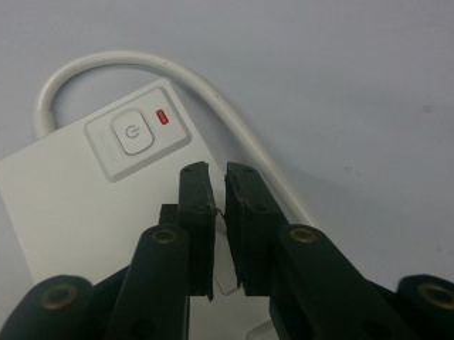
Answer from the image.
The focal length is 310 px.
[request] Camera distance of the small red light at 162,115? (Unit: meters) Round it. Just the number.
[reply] 0.13
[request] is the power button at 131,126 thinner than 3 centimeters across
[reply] yes
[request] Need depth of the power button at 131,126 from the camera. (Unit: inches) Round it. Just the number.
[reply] 5
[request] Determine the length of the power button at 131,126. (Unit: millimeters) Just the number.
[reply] 18
